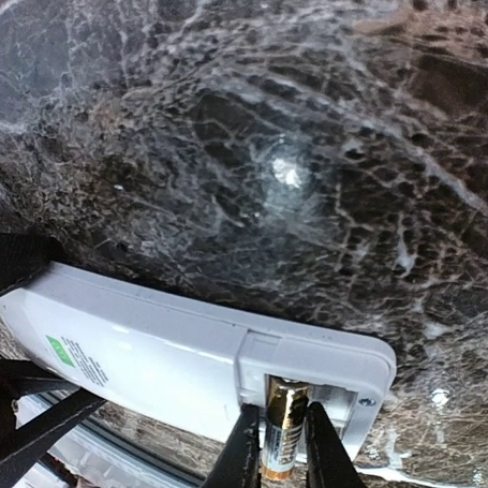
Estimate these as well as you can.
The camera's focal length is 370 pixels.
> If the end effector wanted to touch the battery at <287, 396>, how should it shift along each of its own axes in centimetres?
0.1cm to the right; 1.7cm up; 0.6cm back
